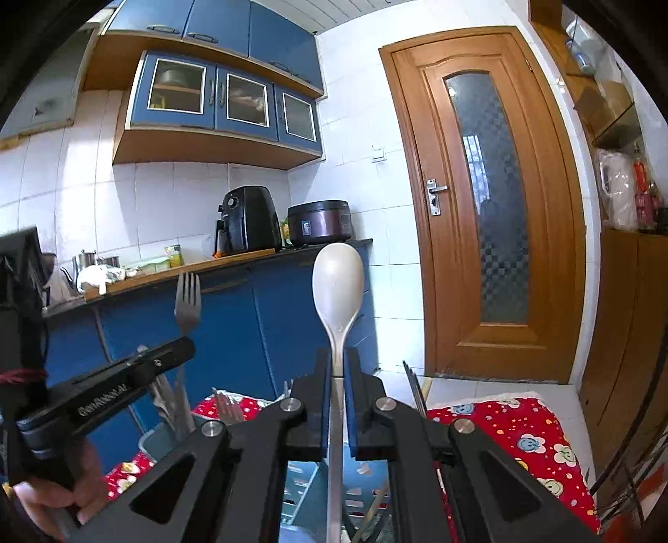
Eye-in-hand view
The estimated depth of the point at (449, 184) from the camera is 1052 mm.
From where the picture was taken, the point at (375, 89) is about 1089 mm away.
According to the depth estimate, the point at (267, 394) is 794 mm from the camera.
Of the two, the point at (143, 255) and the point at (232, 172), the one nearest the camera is the point at (143, 255).
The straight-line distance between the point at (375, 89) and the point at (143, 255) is 1434 mm.
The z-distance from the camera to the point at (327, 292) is 130 mm.
